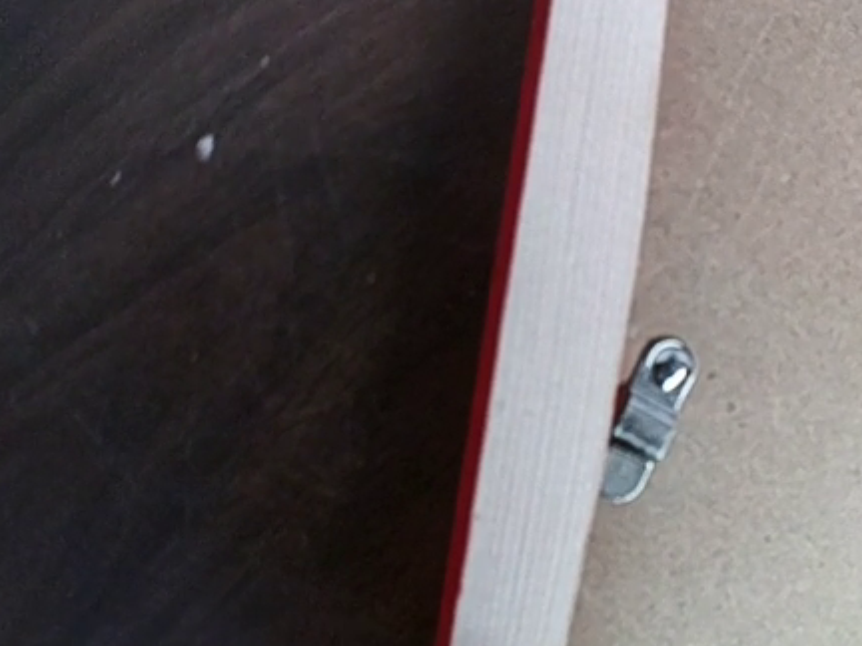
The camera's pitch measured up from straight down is 2°.
